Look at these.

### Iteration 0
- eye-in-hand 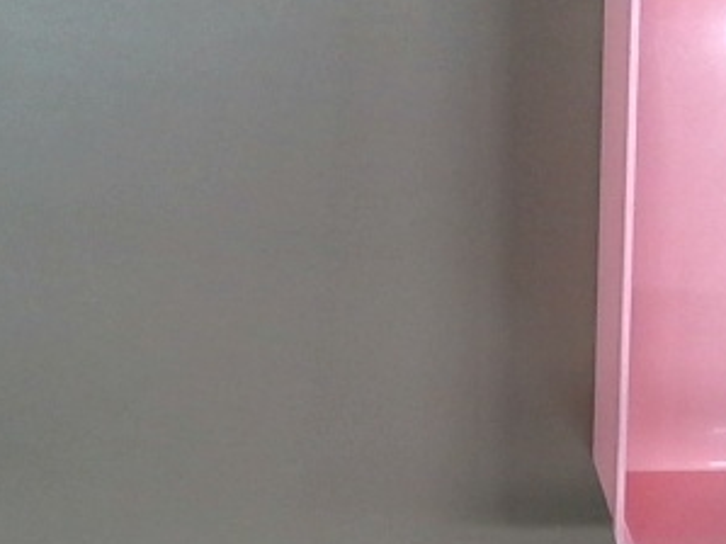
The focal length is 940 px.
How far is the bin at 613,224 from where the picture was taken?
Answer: 49.3 cm.
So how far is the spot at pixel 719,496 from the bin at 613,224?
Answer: 17.4 cm.

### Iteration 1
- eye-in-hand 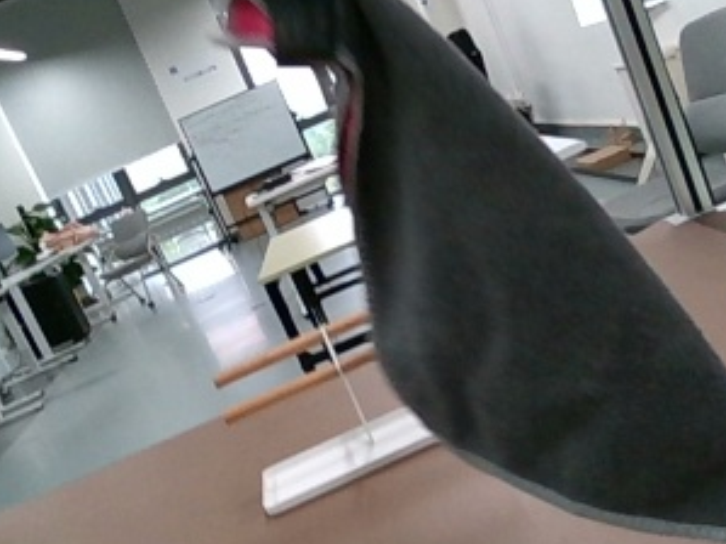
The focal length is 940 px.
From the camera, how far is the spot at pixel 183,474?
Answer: 112.7 cm.
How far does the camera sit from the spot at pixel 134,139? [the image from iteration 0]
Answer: 55.0 cm.

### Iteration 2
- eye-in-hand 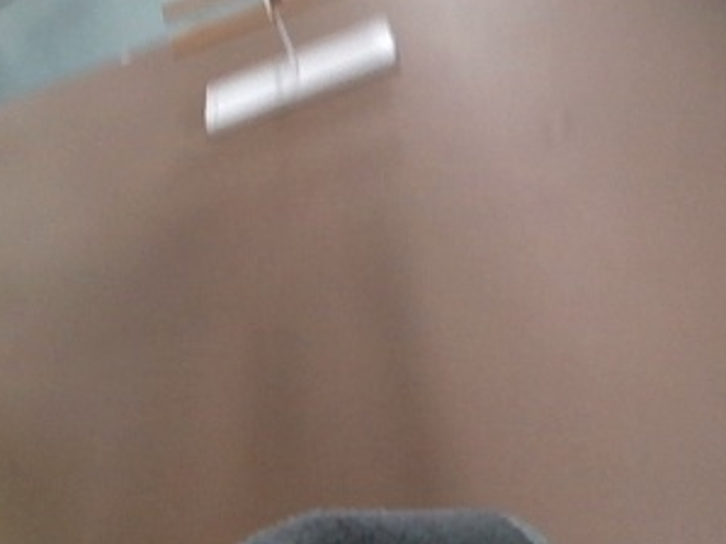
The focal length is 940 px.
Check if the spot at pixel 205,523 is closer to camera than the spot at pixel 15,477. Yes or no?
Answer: Yes.
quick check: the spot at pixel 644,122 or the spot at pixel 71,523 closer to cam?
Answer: The spot at pixel 71,523.

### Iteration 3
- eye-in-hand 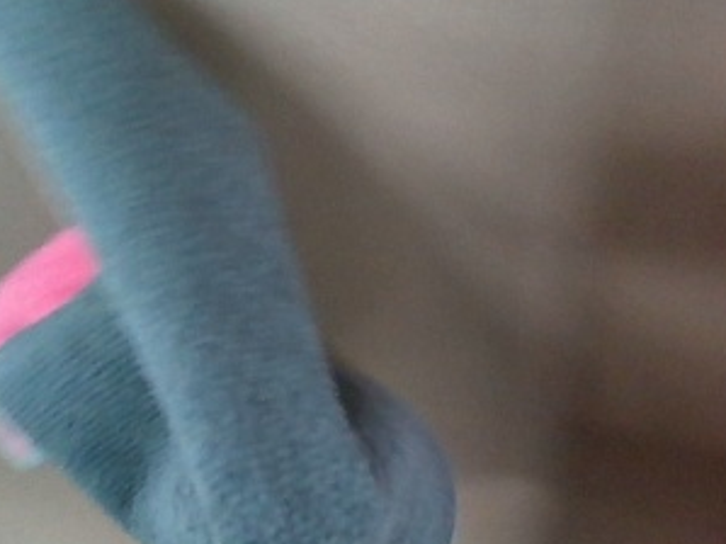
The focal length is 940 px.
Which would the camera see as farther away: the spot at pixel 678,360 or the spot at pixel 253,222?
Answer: The spot at pixel 678,360.
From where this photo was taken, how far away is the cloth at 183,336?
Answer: 15.7 cm.
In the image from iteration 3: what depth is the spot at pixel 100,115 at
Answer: 18.6 cm.
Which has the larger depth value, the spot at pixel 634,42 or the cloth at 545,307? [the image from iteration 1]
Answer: The spot at pixel 634,42.
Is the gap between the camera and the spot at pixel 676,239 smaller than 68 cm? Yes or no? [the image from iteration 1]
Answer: No.
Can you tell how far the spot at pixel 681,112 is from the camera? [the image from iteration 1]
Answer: 126.3 cm.
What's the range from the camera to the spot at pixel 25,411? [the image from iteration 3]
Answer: 18.7 cm.
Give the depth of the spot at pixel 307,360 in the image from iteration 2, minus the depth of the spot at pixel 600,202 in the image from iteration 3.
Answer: 45.8 cm.
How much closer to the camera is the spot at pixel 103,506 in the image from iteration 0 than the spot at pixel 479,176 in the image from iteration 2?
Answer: 23.5 cm.
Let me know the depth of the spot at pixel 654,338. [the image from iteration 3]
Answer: 24.7 cm.
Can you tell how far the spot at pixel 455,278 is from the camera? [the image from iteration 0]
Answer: 55.7 cm.
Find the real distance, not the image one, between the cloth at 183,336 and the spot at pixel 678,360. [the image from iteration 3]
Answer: 14.6 cm.
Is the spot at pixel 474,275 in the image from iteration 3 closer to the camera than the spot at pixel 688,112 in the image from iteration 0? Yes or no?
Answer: Yes.
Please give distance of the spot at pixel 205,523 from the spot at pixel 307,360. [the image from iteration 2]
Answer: 14.9 cm.
